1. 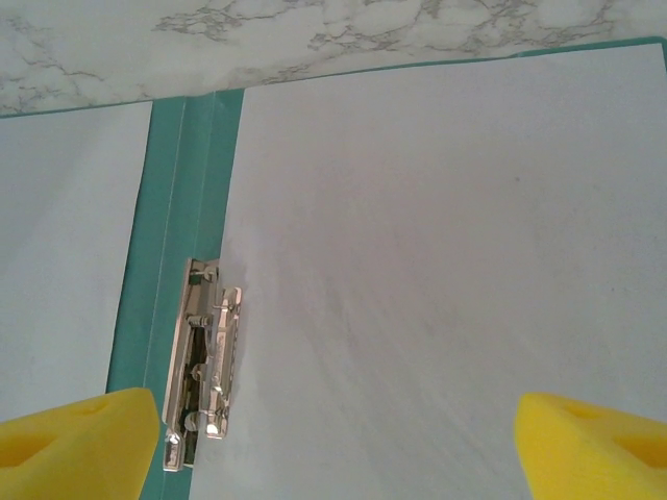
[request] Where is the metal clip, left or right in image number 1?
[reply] left
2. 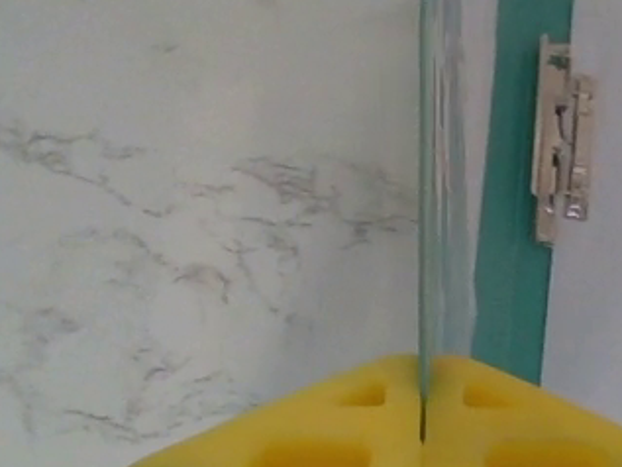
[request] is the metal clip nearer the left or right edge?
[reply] right
